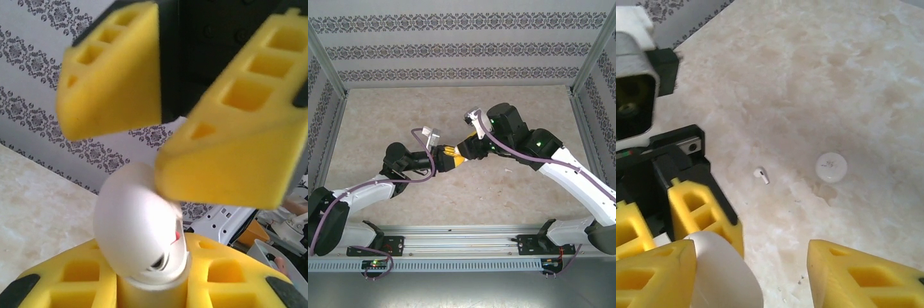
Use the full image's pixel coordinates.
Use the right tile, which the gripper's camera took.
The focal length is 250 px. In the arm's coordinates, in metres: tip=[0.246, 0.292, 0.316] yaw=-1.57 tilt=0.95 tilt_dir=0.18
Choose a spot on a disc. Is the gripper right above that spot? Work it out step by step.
Disc: pixel (831, 167)
Spot straight below the gripper: (803, 277)
Offset right in the image ~ 0.060 m
Offset up in the image ~ 0.155 m
Image right, in the arm's axes = (cos(yaw), sin(yaw)) = (cos(-1.57), sin(-1.57)) = (0.001, -1.000)
Image up, in the arm's axes = (-sin(yaw), cos(yaw)) = (1.000, 0.001)
Move = offset right * image right + offset up * image up = 0.060 * (0.001, -1.000) + 0.155 * (1.000, 0.001) = (0.155, -0.060) m
New position = tip + move = (0.246, 0.292) + (0.155, -0.060) = (0.401, 0.232) m
Length of the move = sqrt(0.155**2 + (-0.060)**2) = 0.166 m
Lined up (within 0.02 m)? 0.166 >= 0.02, so no
